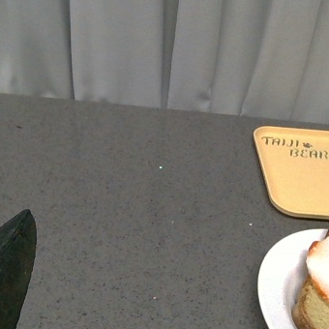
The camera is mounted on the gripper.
Q1. How far into the scene is the point at 127,312, counting from the camera?
A1. 38.0 cm

Q2. If I drew a straight line from the point at 319,60 to the table @ 141,294, how long would it be?
A2. 50.7 cm

Q3. How much distance lies between the point at 313,198 and the point at 127,312, point to point?
A3. 31.4 cm

Q4. distance camera the table @ 141,294
A4. 39.9 cm

Q5. what depth is the point at 313,198 at
A5. 54.8 cm

Q6. How far into the scene is the point at 40,252, counting from the camera?
A6. 43.6 cm

